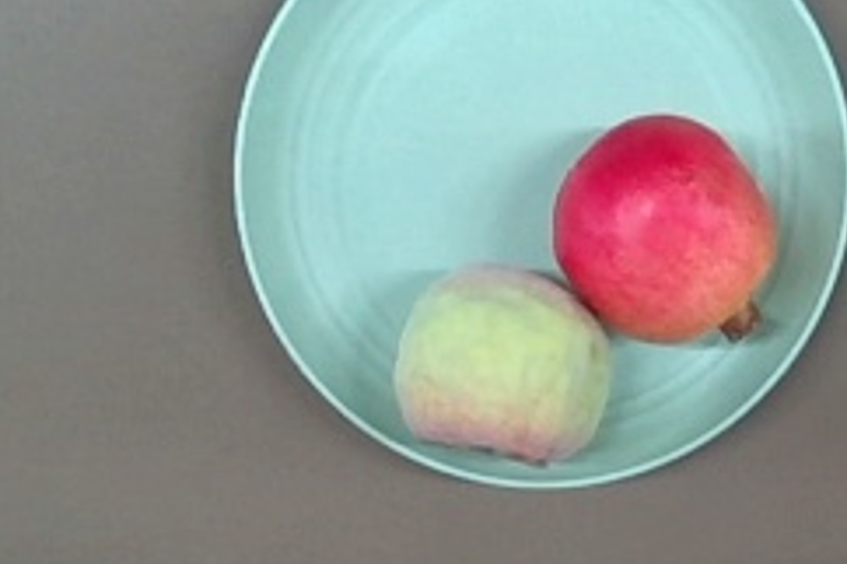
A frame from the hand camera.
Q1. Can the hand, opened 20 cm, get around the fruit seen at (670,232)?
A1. yes

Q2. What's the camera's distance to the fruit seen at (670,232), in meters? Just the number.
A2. 0.449

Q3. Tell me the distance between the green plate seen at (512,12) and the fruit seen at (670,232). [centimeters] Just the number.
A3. 11.4

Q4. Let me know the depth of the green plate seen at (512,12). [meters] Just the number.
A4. 0.498

